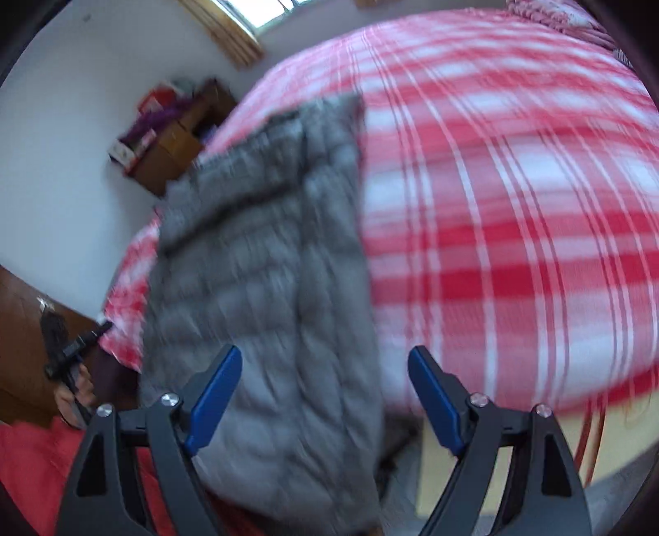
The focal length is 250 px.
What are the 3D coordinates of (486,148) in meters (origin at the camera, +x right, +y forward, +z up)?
(0.163, 0.185, 0.131)

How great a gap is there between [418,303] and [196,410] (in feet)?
0.502

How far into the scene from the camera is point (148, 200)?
1.686 m

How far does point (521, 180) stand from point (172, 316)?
0.416 meters

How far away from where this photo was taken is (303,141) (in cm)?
26.8

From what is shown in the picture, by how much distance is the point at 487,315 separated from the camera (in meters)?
0.140

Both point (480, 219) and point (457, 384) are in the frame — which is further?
point (480, 219)

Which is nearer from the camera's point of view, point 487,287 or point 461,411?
point 461,411

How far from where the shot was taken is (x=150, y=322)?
32.7 centimetres

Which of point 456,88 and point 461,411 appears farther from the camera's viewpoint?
point 456,88

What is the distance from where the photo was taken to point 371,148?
10.58 inches

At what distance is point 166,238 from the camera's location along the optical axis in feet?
1.245

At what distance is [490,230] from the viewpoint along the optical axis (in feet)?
0.521

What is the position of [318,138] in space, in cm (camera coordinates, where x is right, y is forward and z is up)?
(-0.3, 25.4, 16.0)

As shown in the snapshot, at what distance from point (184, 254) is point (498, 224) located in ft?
1.235

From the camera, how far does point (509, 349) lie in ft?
0.402

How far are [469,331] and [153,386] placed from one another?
1.236 ft

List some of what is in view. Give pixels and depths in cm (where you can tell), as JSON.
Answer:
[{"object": "jacket", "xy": [264, 264]}, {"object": "bed", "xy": [515, 206], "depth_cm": 15.3}]
